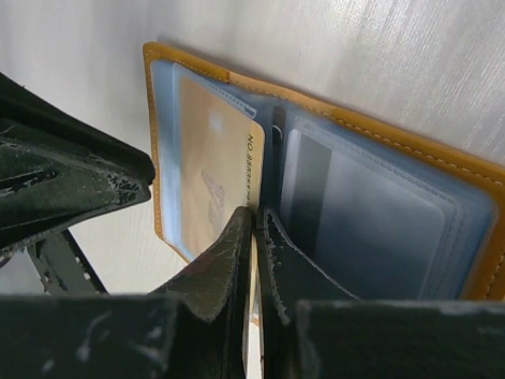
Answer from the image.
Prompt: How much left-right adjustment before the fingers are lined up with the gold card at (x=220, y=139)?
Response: Approximately 1.2 centimetres left.

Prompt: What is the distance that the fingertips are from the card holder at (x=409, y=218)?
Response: 6.1 centimetres in a straight line.

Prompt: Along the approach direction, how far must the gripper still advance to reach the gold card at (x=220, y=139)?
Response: Roughly 1.9 centimetres.

